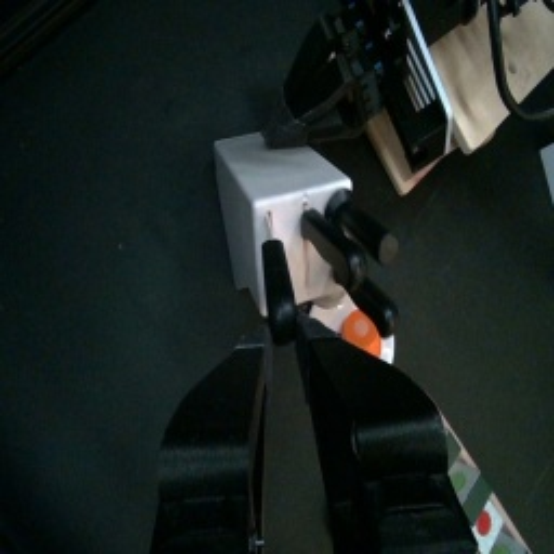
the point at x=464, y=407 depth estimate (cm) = 36.7
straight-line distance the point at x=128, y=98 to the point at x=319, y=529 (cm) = 36.3
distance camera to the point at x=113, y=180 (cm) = 31.6
